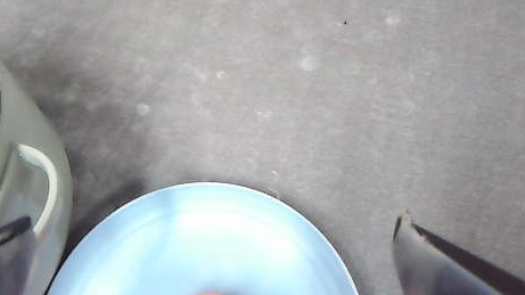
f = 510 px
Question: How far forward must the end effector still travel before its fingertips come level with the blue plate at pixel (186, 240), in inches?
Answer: 7.5

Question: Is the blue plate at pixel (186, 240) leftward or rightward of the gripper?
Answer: left

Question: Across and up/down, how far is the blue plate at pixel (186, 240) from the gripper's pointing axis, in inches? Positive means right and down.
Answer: (-0.8, 5.1)

